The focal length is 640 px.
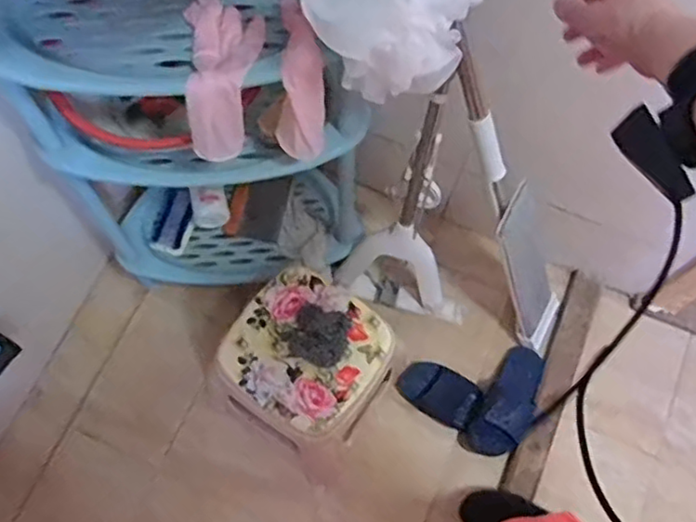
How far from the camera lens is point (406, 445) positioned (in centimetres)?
122.4

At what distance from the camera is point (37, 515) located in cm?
114.3

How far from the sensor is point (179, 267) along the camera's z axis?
4.089 ft

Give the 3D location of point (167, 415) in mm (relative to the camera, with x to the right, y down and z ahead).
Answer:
(-352, 304, 1229)

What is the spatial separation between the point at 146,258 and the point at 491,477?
78.5 centimetres

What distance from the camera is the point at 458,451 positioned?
1.23 meters

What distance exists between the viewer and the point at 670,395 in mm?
1285

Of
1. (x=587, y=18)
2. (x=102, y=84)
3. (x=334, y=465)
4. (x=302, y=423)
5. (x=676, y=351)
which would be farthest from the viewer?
(x=676, y=351)

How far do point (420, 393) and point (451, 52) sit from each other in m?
0.74

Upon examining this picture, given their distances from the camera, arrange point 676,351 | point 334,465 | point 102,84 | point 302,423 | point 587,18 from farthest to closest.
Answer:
point 676,351
point 334,465
point 302,423
point 102,84
point 587,18

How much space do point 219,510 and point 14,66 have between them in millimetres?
828

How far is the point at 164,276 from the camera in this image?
4.039 ft

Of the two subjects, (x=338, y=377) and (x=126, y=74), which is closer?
(x=126, y=74)

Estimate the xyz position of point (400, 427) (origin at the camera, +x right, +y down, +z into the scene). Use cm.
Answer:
(10.2, 33.0, 123.5)

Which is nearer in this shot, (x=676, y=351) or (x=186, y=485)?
(x=186, y=485)

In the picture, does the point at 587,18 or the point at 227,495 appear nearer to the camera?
the point at 587,18

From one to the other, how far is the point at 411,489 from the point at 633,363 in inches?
20.96

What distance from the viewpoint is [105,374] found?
1.27 metres

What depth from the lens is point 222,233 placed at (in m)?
1.28

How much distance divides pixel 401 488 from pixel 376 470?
0.193 ft

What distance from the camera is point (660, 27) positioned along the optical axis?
0.47 m

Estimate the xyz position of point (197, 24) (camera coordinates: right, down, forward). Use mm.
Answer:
(-176, -274, 777)

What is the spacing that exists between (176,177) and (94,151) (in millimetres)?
115
